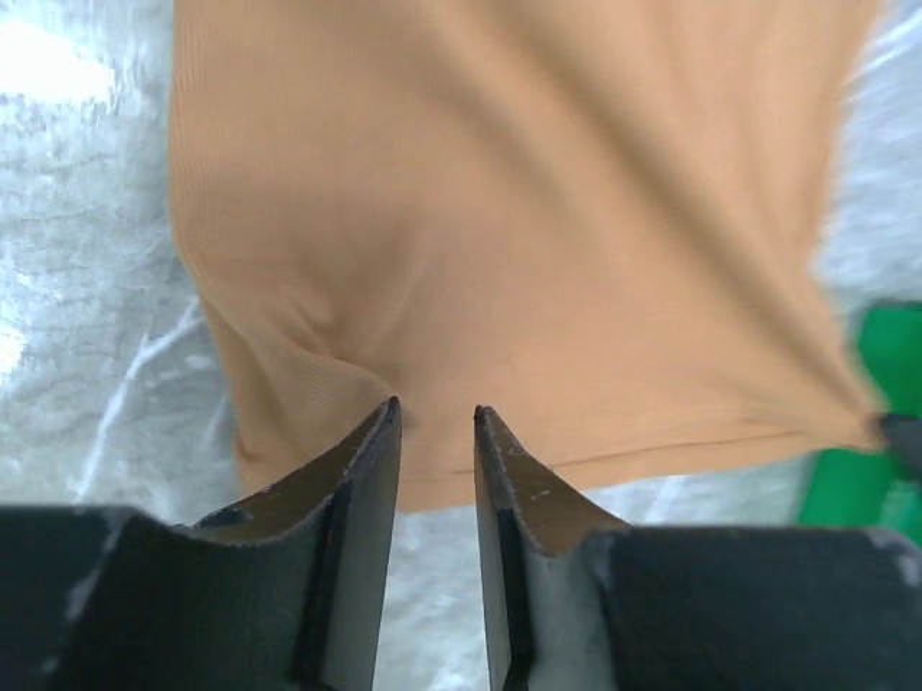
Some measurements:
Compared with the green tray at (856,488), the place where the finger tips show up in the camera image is higher.
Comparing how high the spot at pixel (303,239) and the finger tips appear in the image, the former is higher.
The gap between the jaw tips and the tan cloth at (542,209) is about 12 cm.
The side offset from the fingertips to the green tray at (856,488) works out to 27 cm right.
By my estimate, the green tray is 38 cm from the camera.
